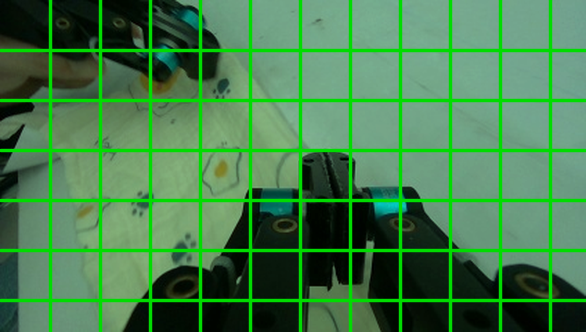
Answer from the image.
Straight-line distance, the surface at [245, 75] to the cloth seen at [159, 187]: 0.092 m.
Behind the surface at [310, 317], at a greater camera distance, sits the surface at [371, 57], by 0.057 m.
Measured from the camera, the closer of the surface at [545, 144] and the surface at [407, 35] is the surface at [545, 144].
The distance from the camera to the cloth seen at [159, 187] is 0.185 m.
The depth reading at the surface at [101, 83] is 0.264 m.
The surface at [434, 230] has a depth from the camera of 0.073 m.
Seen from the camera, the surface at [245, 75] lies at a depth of 0.206 m.
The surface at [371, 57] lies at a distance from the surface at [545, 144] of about 0.098 m.
